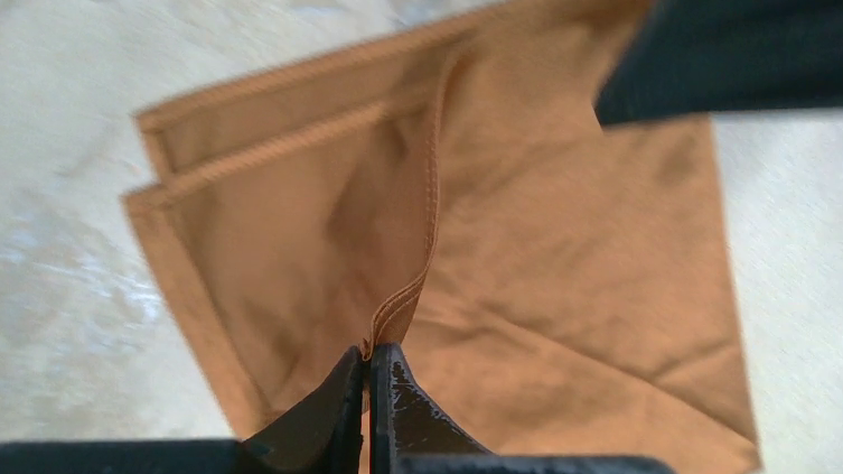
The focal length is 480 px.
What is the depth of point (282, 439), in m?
0.079
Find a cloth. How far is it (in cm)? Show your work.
Location: (419, 140)
Opposite edges: (172, 310), (722, 229)
Size in pixels = √((722 − 172)² + (310 − 229)²) = 556 px
Physical size ≈ 25.8 cm
Depth = focal length × physical size / size in pixels = 480 × 25.8 / 556 = 22.3 cm
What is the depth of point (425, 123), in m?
0.202
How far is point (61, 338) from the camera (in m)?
0.224
